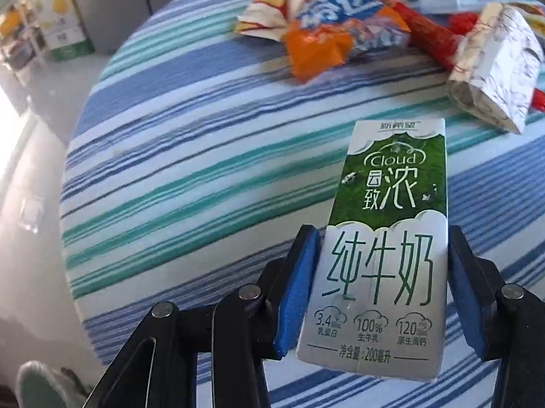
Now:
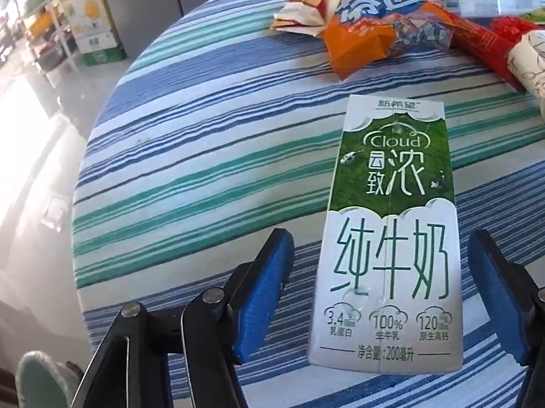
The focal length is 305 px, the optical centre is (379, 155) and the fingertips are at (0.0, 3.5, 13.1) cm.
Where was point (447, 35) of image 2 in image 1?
[403, 40]
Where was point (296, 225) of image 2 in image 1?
[267, 228]
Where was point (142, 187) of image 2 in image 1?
[124, 197]
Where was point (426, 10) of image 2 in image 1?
[383, 14]
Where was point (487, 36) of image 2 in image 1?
[443, 35]
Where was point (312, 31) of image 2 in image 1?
[274, 35]
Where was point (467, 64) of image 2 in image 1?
[424, 63]
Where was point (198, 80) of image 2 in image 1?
[168, 88]
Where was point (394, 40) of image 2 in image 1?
[352, 47]
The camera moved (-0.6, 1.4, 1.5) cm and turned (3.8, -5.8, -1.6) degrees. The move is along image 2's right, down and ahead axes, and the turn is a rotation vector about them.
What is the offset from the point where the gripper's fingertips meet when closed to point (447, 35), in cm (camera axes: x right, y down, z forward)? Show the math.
In image 1: (403, 40)
Lens distortion: too large to triangulate
Estimated depth ≈ 19.3 cm
Right of the camera ≈ 4.6 cm
Down from the camera ≈ -8.2 cm
From the fingertips = (right, down, depth) - fingertips = (4.6, -8.2, 19.3) - (0.0, 3.5, 13.1) = (4.6, -11.7, 6.2) cm
Between the fingers? no
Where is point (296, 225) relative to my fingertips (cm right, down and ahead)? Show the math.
In image 1: (267, 228)
Lens distortion: too large to triangulate
Estimated depth ≈ 14.5 cm
Right of the camera ≈ -4.1 cm
Down from the camera ≈ 3.5 cm
From the fingertips = (right, down, depth) - fingertips = (-4.1, 3.5, 14.5) - (0.0, 3.5, 13.1) = (-4.1, 0.0, 1.4) cm
Between the fingers? maybe
